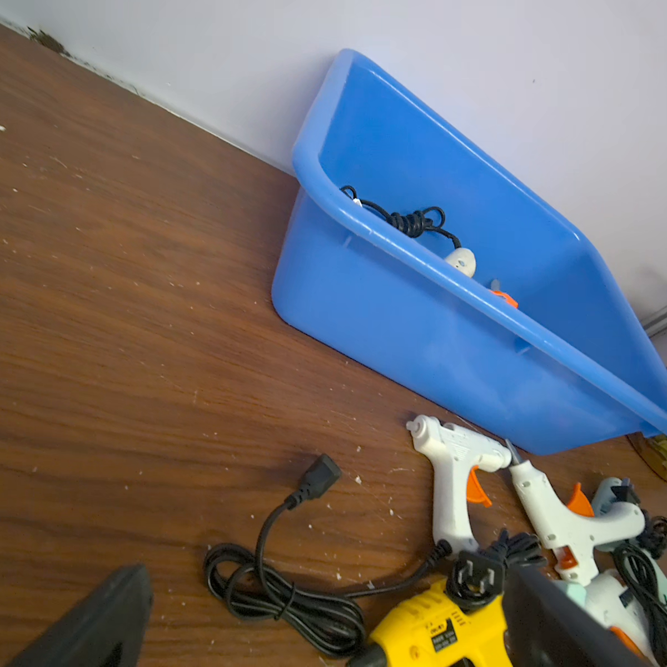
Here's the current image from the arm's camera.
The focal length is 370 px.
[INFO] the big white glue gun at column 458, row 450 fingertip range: 0.248 metres.
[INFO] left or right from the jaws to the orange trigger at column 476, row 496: Right.
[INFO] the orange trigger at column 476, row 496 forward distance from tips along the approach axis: 0.166 metres.
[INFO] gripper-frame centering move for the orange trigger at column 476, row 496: 0.130 metres right, 0.147 metres down.
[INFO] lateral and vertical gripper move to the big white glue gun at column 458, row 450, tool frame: 0.116 metres right, 0.117 metres down.
